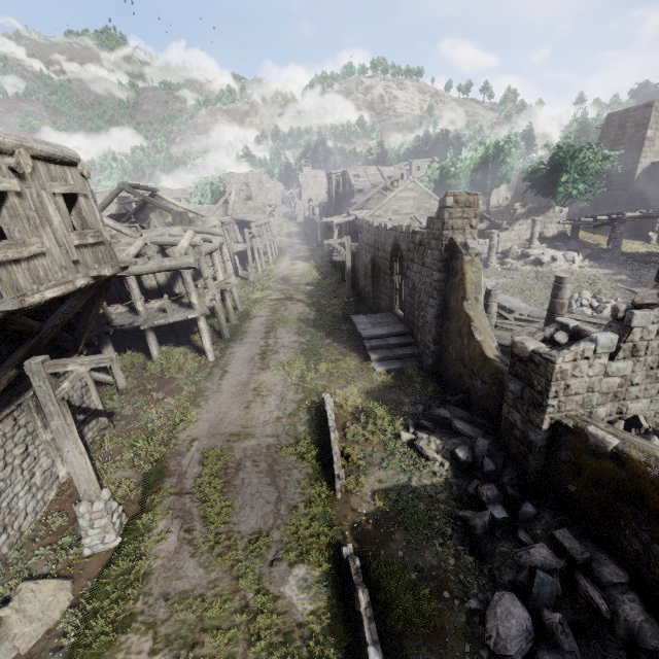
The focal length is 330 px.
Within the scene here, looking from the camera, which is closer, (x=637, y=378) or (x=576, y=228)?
(x=637, y=378)

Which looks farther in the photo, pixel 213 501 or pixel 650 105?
pixel 650 105

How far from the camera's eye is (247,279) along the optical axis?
106 feet

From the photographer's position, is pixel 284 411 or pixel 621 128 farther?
pixel 621 128

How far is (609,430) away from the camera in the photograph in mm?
6711

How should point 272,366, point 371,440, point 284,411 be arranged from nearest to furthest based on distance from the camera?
point 371,440, point 284,411, point 272,366

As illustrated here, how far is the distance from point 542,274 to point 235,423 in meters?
22.1

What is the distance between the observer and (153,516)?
27.2ft

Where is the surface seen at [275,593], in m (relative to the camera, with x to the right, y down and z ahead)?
(-1.09, 5.30, 6.62)

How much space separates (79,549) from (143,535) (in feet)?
4.96

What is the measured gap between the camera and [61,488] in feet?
30.9

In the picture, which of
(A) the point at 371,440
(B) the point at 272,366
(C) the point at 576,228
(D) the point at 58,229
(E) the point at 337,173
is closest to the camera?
(D) the point at 58,229

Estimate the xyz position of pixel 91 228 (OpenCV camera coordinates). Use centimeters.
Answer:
(-643, -274, 889)

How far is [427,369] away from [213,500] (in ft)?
30.1

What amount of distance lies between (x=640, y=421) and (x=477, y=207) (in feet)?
24.9

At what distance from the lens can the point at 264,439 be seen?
34.4ft

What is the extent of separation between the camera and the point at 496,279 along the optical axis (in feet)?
74.5

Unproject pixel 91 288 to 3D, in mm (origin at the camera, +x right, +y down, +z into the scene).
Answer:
(-6669, -1138, 9219)

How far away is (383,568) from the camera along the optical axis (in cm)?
692

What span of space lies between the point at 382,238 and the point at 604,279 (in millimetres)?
14362

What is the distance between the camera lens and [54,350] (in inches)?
392

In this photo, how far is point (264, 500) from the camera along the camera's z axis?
8461 millimetres

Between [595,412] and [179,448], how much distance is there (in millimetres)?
11630
